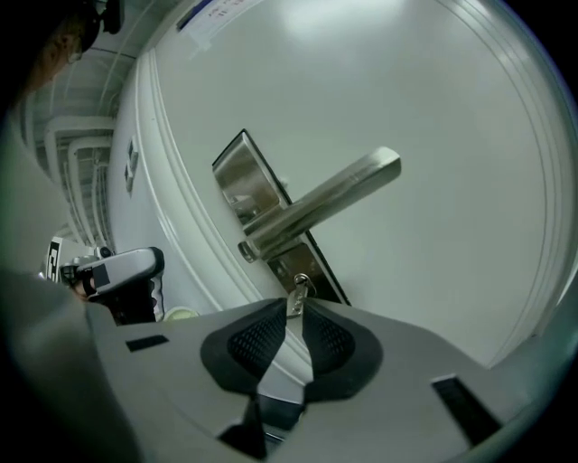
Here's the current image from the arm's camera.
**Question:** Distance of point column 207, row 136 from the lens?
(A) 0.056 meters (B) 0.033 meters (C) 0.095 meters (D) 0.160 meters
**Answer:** (D)

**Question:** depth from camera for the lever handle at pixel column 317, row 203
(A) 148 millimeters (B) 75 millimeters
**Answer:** (B)

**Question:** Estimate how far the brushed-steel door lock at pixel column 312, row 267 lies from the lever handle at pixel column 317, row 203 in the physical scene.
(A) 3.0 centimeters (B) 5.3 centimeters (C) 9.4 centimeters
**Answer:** (C)

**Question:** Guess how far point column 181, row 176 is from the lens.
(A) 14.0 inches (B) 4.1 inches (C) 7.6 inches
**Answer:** (C)

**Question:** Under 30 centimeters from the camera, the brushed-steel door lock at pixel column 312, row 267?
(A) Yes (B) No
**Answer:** (A)

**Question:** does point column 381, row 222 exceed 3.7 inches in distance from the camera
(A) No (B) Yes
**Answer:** (B)

